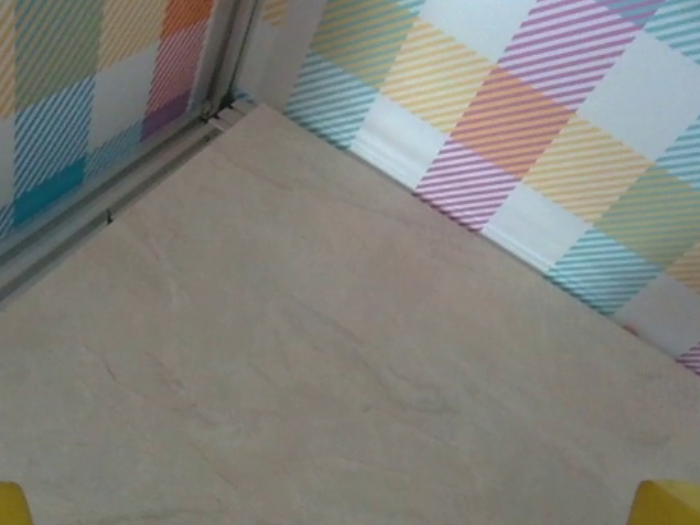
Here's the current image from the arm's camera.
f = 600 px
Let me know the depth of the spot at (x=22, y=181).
0.469 m
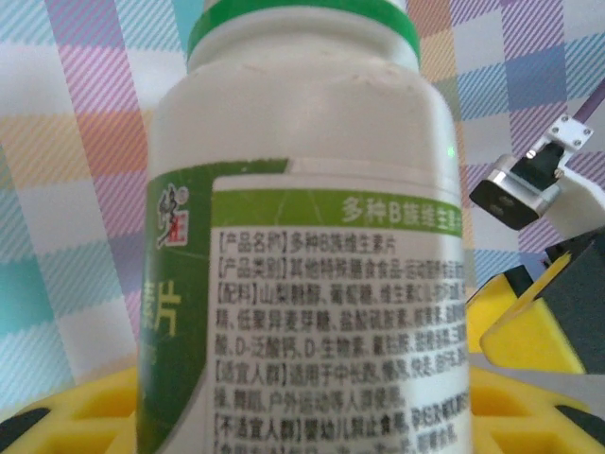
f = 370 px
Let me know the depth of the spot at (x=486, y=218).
0.740 m
